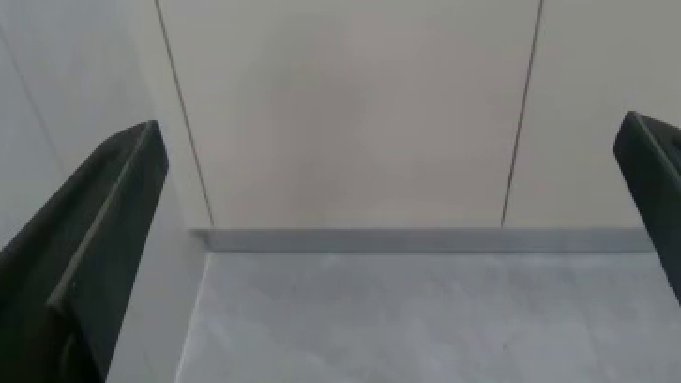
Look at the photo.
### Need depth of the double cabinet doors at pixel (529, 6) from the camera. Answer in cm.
61.0 centimeters.

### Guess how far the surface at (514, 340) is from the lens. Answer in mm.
830 millimeters.

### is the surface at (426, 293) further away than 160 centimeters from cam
No.

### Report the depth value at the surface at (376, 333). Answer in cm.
84.8 centimeters.

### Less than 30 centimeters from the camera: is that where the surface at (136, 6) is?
No.

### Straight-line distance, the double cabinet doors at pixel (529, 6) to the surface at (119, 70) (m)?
0.425 meters.

